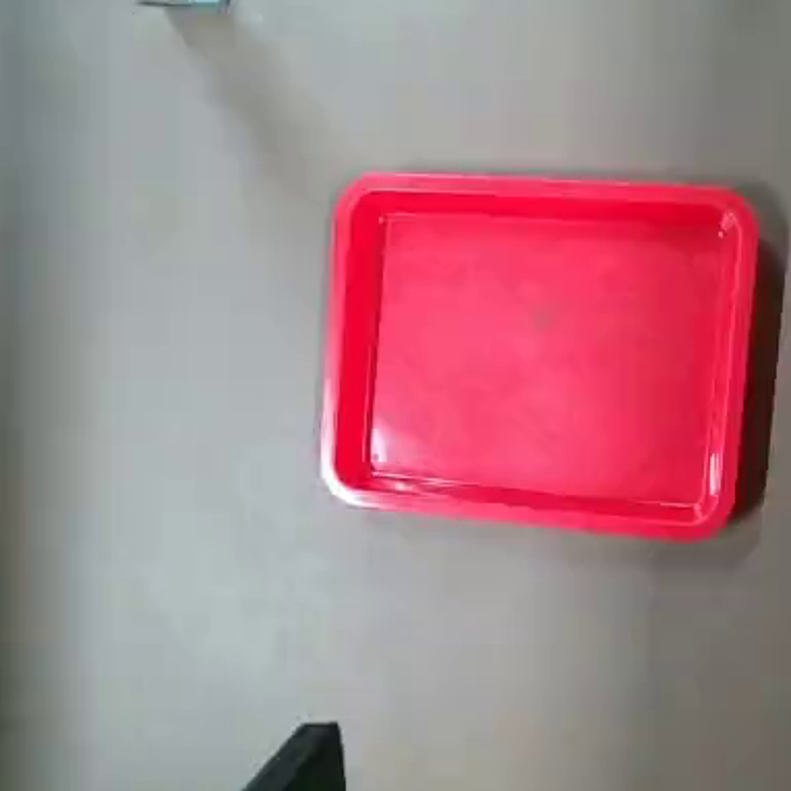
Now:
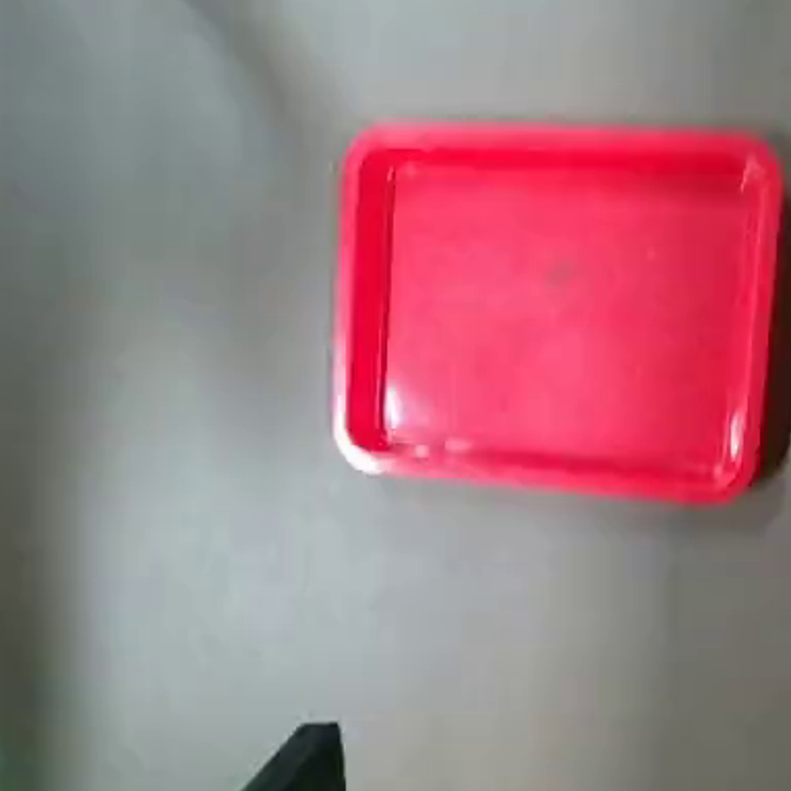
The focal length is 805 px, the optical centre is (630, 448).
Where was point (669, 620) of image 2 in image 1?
[649, 654]
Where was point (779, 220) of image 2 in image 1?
[755, 268]
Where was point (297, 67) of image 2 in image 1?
[293, 115]
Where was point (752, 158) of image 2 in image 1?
[729, 210]
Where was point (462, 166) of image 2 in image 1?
[452, 213]
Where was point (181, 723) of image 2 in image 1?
[157, 759]
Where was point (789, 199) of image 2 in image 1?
[765, 249]
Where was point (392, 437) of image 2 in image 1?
[379, 473]
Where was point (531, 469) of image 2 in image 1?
[514, 505]
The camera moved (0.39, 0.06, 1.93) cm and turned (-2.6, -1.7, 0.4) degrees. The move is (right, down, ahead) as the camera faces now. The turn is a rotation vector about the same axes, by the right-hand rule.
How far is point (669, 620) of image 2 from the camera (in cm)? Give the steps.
Match in image 1: (649, 654)
Lens distortion: small
With the camera's turn undone = (649, 654) rotated by (2.6, 1.7, -0.4) degrees = (674, 615)
Disparity in x = 674 − 669 = 5 px, too small to triangulate
Estimated depth ≈ 63.2 cm
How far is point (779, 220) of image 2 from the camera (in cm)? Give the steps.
Match in image 1: (755, 268)
Lens distortion: small
With the camera's turn undone = (755, 268) rotated by (2.6, 1.7, -0.4) degrees = (780, 227)
Disparity in y = 227 − 220 = 7 px, too small to triangulate
Estimated depth ≈ 59.1 cm
